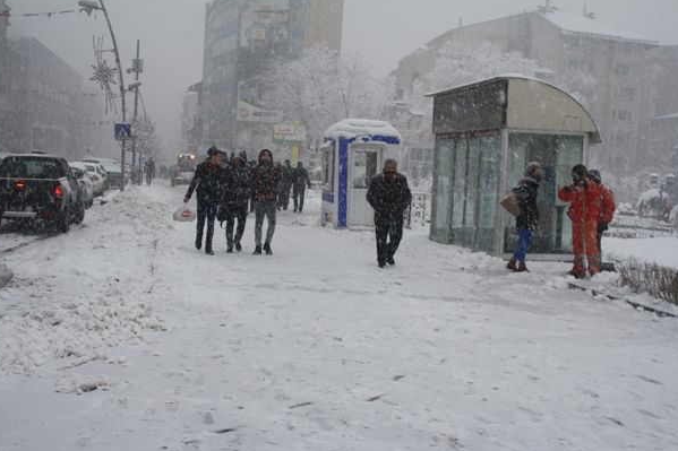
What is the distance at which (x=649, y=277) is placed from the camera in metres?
9.37

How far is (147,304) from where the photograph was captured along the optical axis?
293 inches

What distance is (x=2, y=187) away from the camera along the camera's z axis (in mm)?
14362

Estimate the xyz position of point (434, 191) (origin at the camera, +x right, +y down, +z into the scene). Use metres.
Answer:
(2.27, -0.81, 16.59)

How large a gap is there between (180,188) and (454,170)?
32.7 meters

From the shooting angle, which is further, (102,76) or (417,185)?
(417,185)

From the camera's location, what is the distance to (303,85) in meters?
69.7

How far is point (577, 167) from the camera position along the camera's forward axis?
11.0 metres

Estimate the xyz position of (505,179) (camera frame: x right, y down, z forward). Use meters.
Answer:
(3.16, -0.88, 13.21)

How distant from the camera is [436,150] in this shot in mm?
16551

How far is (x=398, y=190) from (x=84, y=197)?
1059 centimetres

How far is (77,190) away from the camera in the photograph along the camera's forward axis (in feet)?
56.1

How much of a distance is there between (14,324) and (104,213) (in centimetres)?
1599

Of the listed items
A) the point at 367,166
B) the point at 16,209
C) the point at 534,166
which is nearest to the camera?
the point at 534,166

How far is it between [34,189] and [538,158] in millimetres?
10327

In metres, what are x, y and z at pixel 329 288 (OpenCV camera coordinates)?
(-0.12, 0.85, 9.28)

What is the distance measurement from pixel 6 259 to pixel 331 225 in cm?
1023

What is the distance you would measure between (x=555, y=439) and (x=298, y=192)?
70.6 feet

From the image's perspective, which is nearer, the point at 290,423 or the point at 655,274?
the point at 290,423

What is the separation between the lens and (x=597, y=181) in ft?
37.9

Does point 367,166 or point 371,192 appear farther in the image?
point 367,166

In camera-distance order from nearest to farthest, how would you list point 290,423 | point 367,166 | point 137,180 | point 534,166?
point 290,423, point 534,166, point 367,166, point 137,180

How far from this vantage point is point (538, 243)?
13.6m
